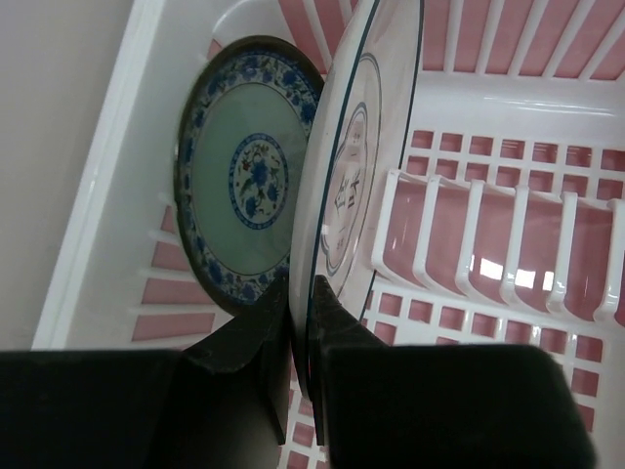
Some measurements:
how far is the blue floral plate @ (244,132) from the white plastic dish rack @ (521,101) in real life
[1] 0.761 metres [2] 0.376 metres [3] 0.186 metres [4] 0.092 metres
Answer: 3
